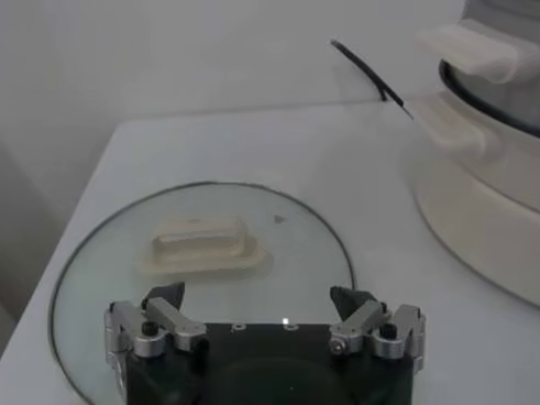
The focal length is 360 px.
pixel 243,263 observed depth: 32.0 cm
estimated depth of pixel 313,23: 53.5 cm
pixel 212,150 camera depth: 52.1 cm
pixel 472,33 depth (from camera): 27.4 cm
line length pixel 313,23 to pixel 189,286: 41.8 cm
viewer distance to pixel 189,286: 33.6 cm
